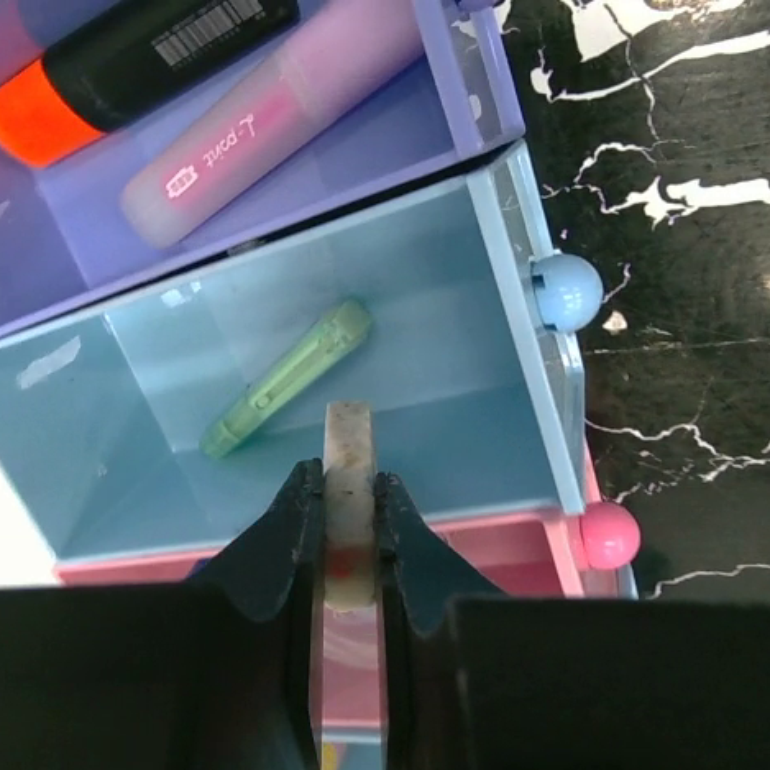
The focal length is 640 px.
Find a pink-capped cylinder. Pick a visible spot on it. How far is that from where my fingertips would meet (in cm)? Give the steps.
Where the fingertips would meet: pixel (357, 483), depth ≈ 14.9 cm
Pink-capped cylinder: pixel (357, 41), depth ≈ 15.7 cm
Forward = object depth - fingertip depth = 15.7 - 14.9 = 0.8 cm
Right of the fingertips ≈ 0.0 cm
Down from the fingertips ≈ -10.8 cm
Total distance = √(forward² + right² + down²) = √(0.8² + 0.0² + (-10.8)²) = 10.8 cm
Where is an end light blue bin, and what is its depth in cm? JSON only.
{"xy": [94, 406], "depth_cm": 23.0}
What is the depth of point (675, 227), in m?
0.18
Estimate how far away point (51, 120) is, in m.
0.19
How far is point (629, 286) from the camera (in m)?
0.19
